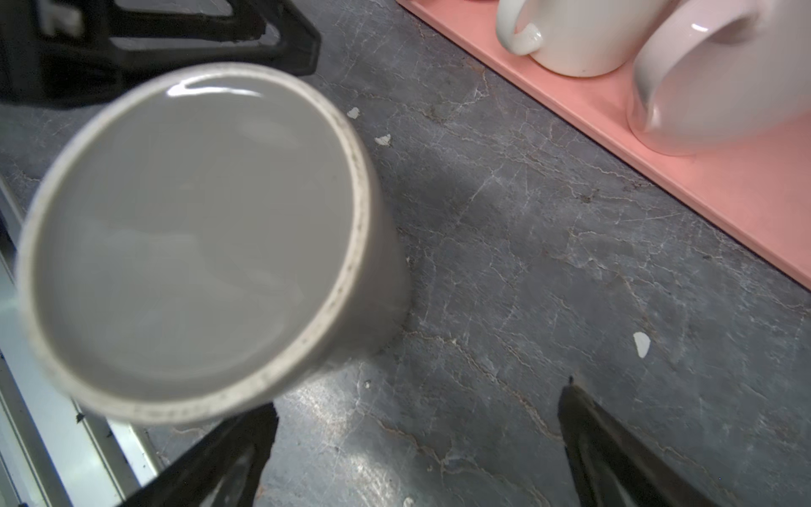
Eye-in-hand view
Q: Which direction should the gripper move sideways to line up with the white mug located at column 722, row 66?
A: right
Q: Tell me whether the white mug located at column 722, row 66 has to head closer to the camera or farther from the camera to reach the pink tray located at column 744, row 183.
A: farther
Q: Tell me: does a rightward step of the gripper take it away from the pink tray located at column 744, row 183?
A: nope
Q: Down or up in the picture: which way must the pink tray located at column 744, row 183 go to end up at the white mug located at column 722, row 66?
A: up
